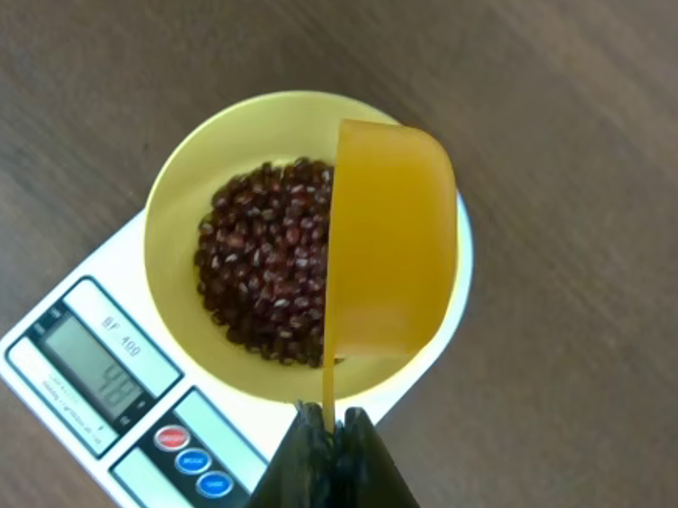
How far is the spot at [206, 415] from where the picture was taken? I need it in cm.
Estimated at 23.4 cm.
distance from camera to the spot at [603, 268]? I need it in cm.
It's roughly 29.0 cm from the lens.
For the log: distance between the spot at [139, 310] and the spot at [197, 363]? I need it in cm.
Estimated: 7.5 cm.
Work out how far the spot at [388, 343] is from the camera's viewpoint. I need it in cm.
11.6 cm or so.
